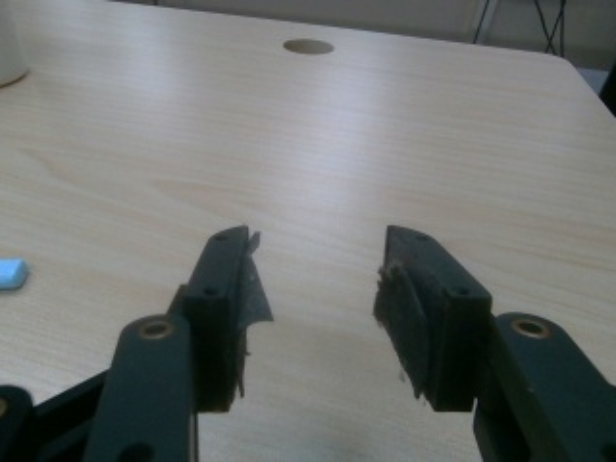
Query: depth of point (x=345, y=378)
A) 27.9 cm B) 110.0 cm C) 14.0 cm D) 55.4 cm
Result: C
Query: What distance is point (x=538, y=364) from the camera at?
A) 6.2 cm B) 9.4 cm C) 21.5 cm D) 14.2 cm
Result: A
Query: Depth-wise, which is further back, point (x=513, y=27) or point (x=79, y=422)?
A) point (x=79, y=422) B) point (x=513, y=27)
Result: B
